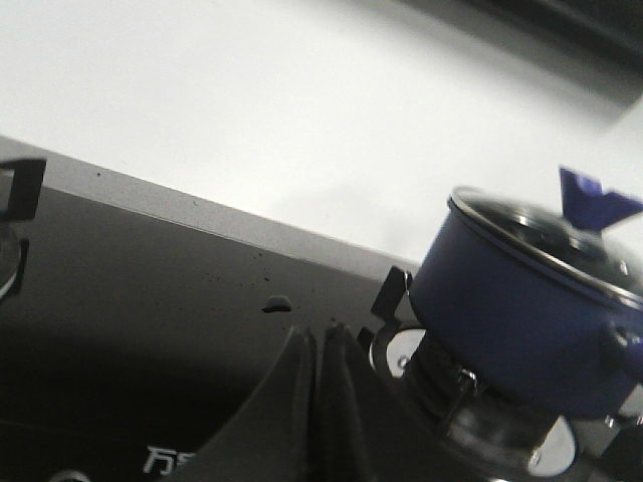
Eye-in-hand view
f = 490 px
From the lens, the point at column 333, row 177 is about 58.5 cm away.
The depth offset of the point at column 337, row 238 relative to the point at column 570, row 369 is 33.8 cm.
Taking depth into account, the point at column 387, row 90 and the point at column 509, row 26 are 14.7 cm apart.
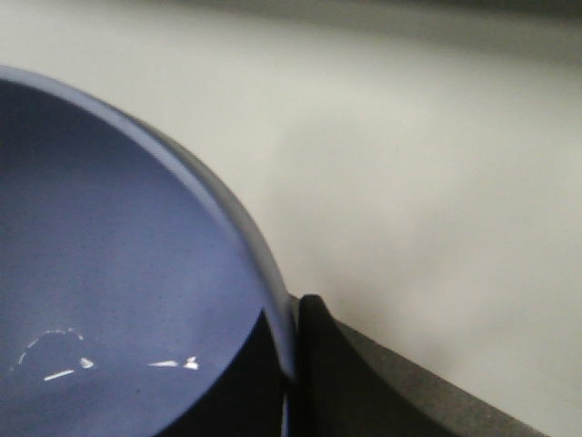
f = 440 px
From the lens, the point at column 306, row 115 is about 34.7 cm away.
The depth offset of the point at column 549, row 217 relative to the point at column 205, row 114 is -15.0 cm.
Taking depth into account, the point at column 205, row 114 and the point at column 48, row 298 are 29.1 cm apart.
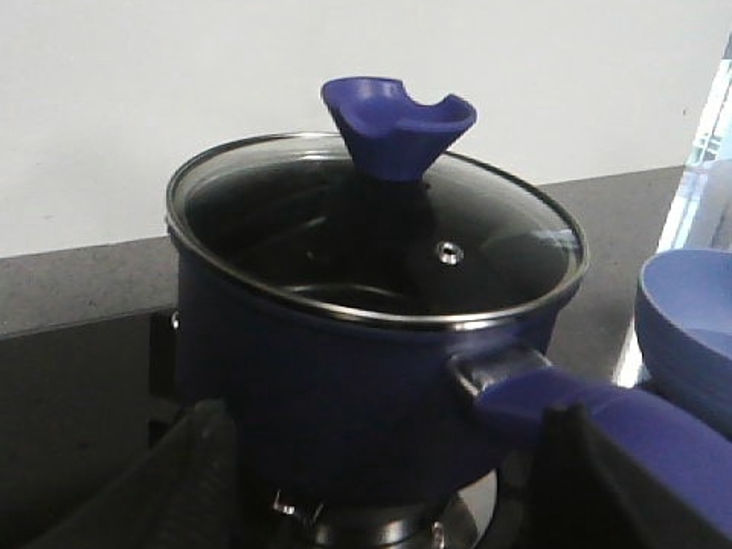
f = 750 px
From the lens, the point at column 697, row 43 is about 76.6 cm away.
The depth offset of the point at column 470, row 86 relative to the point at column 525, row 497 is 26.7 cm.
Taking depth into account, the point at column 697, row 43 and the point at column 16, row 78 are 64.5 cm apart.
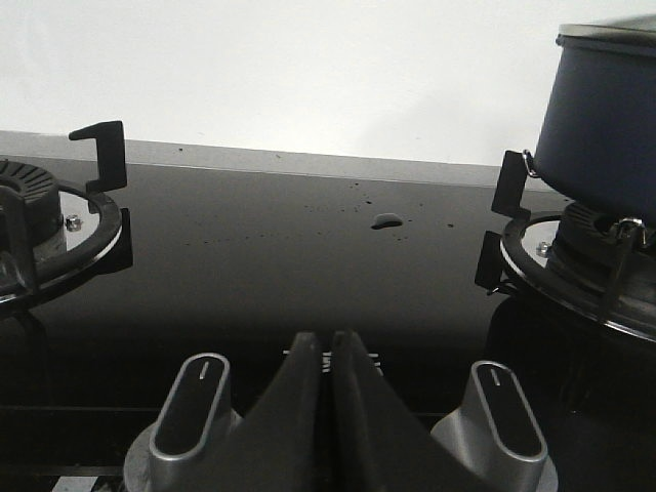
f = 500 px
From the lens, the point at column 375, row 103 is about 54.9 cm away.
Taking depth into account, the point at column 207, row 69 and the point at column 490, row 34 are 29.4 cm apart.
